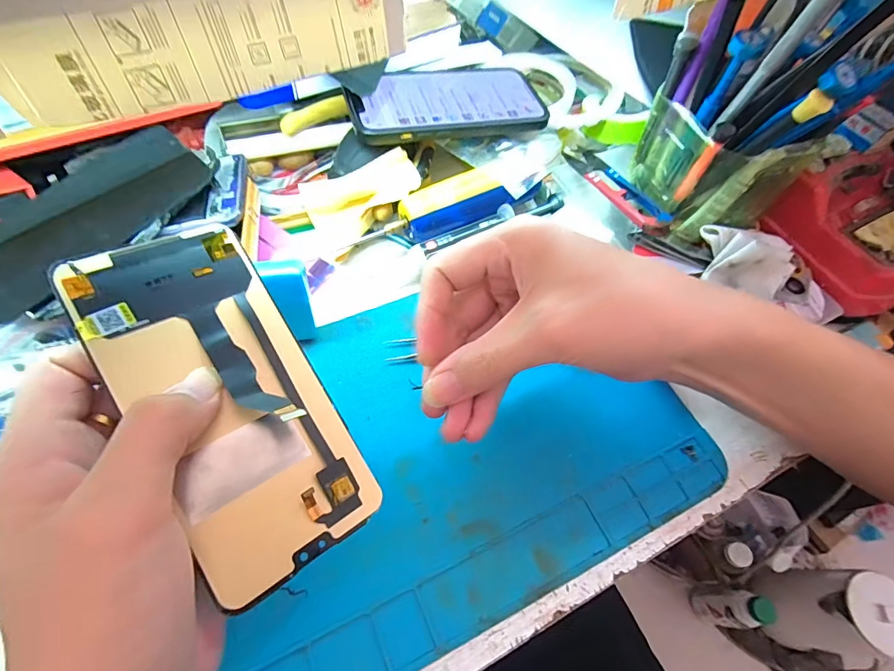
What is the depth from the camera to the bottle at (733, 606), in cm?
84.3
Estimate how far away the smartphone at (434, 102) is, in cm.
33.3
